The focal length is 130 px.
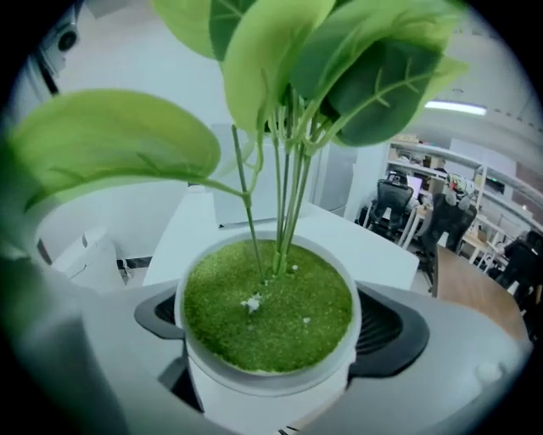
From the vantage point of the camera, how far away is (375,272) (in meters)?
0.191

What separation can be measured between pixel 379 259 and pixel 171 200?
3.739 feet

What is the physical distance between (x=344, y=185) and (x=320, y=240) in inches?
29.84

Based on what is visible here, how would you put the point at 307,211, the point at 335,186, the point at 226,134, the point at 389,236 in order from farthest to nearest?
the point at 389,236
the point at 335,186
the point at 307,211
the point at 226,134

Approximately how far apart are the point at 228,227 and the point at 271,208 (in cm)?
12.5

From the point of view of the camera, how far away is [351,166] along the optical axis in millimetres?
820

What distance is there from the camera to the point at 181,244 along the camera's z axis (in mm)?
228

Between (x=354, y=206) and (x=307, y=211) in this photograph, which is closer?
(x=307, y=211)

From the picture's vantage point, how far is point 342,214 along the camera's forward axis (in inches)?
39.79

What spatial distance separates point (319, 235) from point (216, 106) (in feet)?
3.375

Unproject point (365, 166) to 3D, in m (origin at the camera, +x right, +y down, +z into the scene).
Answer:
(1.383, -0.743, 1.599)

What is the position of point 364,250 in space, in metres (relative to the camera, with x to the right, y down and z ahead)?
(0.213, 0.078, 0.256)

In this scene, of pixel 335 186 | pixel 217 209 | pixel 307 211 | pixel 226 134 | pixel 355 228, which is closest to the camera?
pixel 226 134

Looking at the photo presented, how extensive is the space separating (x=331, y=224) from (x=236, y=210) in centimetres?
28.3

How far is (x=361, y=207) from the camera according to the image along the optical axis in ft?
6.558

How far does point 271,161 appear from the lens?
295mm

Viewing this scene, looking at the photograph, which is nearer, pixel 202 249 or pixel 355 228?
pixel 202 249

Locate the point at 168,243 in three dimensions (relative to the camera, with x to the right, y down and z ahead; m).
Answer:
(-0.219, 0.056, 0.224)

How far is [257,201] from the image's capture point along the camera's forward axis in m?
0.324

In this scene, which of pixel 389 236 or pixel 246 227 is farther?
pixel 389 236

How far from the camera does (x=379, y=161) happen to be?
1.788m

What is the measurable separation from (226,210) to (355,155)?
38.20 inches

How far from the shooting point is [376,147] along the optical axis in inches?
62.47
